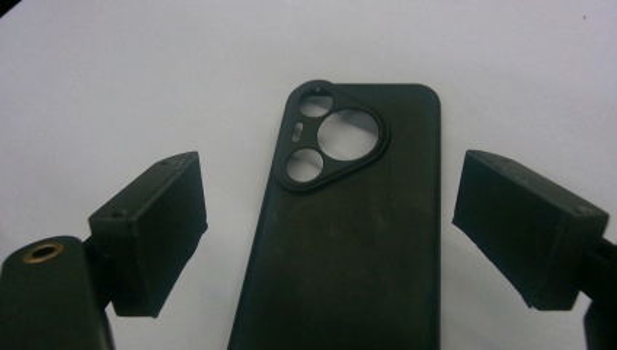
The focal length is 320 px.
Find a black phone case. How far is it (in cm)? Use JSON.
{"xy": [341, 286], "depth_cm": 12.2}
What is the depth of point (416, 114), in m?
0.149
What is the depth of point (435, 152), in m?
0.139
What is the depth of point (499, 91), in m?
0.158
